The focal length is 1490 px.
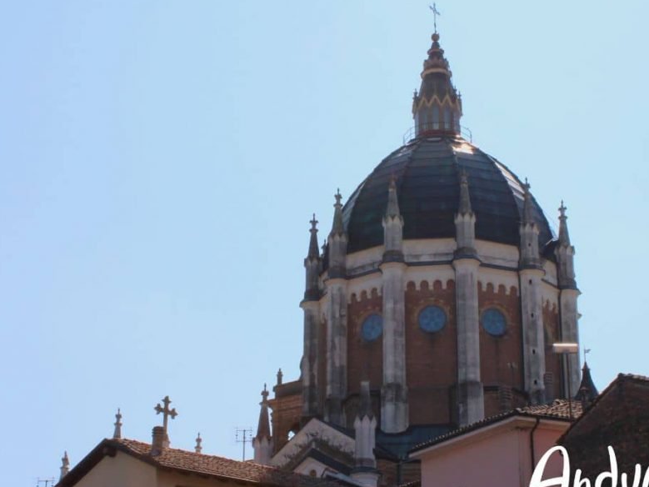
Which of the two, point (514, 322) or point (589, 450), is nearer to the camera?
point (589, 450)

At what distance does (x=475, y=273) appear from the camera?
256 feet

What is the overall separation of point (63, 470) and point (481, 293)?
23.5 meters

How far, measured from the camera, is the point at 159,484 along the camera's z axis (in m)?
48.0

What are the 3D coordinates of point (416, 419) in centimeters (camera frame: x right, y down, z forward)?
(470, 892, 7559)

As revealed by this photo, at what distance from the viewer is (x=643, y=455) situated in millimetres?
37340

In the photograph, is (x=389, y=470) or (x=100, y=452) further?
(x=389, y=470)

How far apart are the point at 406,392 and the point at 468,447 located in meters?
31.8

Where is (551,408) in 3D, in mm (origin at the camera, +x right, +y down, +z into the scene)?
(6990, 5057, 45713)

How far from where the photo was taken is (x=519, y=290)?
79.4 meters

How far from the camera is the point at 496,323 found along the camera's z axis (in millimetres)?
78383

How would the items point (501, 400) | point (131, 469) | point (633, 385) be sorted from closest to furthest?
point (633, 385), point (131, 469), point (501, 400)

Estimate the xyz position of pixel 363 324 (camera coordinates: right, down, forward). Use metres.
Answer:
(2.10, 4.37, 79.92)

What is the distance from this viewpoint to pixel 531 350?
77818mm

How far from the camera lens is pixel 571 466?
39768 millimetres

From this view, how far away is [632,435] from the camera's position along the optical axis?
37873mm

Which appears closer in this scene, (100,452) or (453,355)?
(100,452)

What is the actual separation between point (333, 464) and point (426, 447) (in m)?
25.6

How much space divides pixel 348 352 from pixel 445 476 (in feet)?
115

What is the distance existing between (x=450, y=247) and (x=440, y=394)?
27.0 feet

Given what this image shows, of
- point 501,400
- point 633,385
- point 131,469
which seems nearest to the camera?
point 633,385

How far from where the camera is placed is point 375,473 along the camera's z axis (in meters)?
69.0

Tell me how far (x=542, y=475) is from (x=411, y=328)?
122 feet
